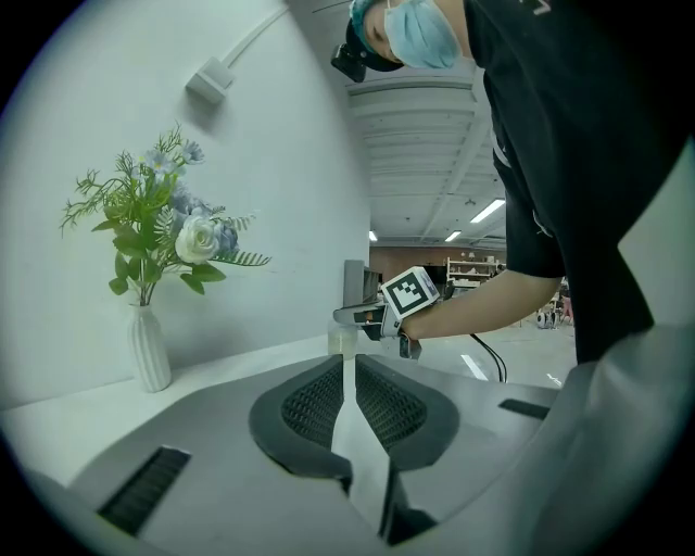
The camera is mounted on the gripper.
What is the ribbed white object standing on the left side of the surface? It is a vase.
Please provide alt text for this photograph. A person in a face mask and dark short-sleeved top leans over a white surface beside a vase of flowers, seen past dark gripper jaws.
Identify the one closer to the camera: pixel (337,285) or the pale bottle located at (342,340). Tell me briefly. Looks like the pale bottle located at (342,340).
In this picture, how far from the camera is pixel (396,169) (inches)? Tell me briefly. 84.4 inches.
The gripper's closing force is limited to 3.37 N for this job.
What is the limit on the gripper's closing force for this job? The gripper's closing force is limited to 3.37 N.
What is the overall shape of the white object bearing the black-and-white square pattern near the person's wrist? A cube.
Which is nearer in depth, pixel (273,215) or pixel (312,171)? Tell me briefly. Closer: pixel (273,215)
